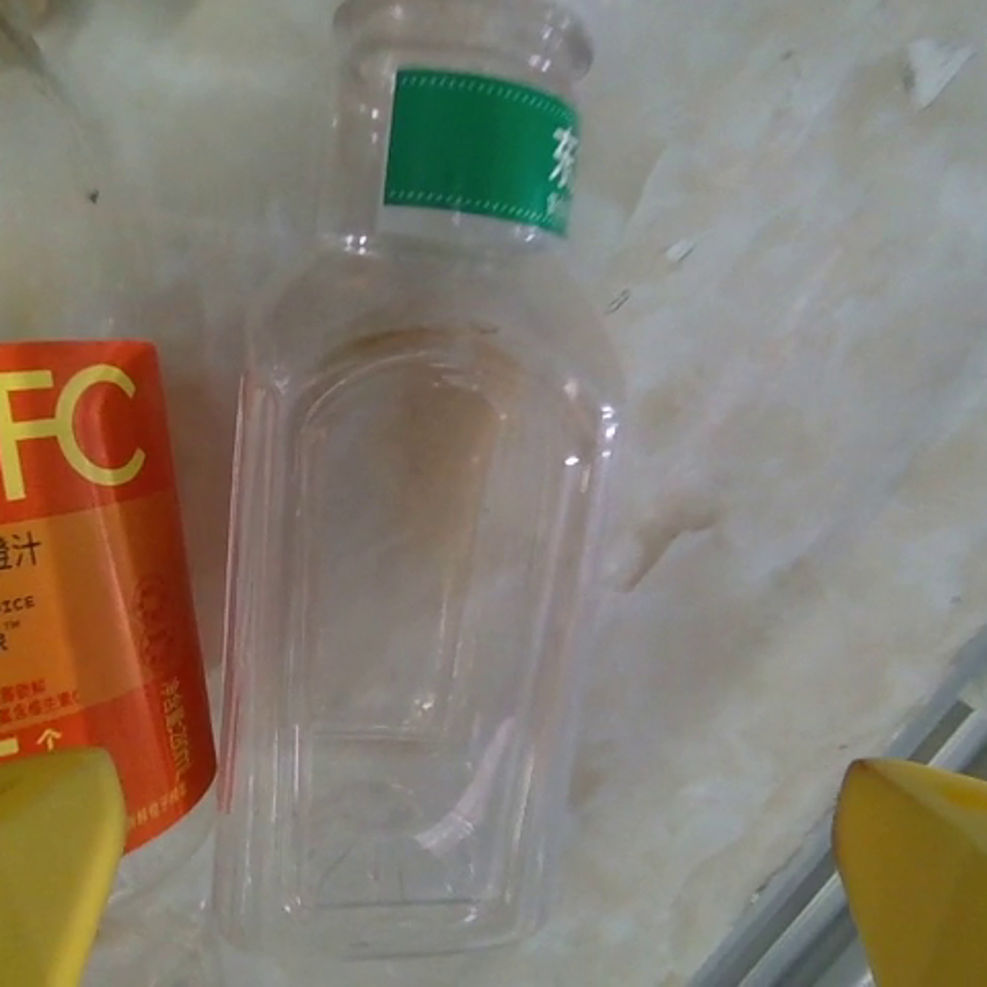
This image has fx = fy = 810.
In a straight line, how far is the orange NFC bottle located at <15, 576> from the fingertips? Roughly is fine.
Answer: About 7 cm.
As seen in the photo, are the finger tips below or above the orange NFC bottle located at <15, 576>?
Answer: Below.
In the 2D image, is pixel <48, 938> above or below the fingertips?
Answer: Below.
